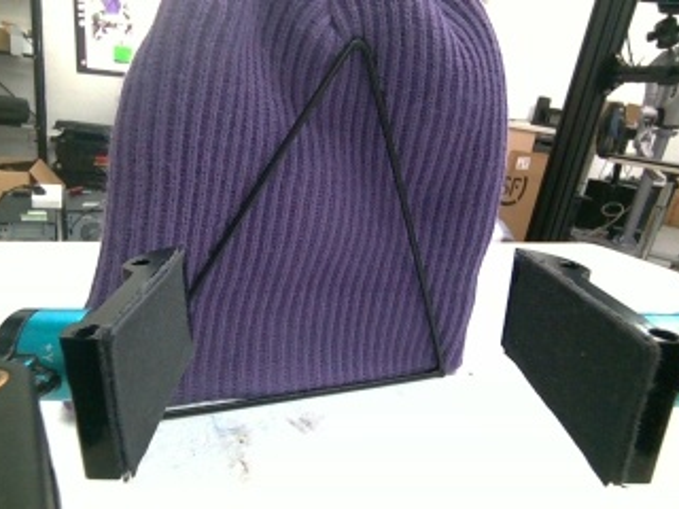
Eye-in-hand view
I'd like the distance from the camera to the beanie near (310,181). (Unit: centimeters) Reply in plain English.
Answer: Roughly 21 centimeters from the viewpoint.
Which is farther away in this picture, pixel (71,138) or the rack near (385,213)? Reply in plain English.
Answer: It's pixel (71,138).
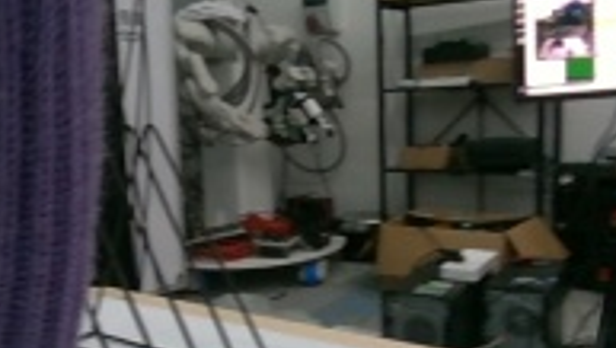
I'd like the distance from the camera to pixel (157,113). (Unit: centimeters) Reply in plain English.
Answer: Roughly 252 centimeters from the viewpoint.
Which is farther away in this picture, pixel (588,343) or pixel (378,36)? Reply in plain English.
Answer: It's pixel (378,36).
